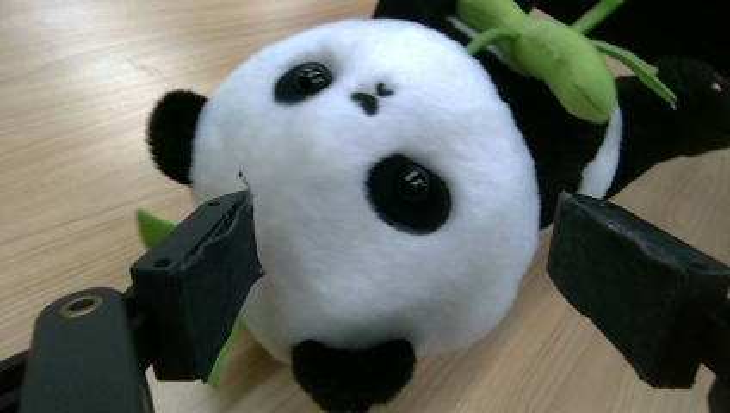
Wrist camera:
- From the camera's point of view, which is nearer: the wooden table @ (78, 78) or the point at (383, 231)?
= point at (383, 231)
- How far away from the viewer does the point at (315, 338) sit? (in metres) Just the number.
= 0.113
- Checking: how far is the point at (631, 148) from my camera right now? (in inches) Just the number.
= 6.7
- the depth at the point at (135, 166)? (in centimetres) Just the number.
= 20.0
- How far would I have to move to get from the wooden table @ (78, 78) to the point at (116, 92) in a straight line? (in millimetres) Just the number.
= 26
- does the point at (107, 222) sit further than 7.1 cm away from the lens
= yes
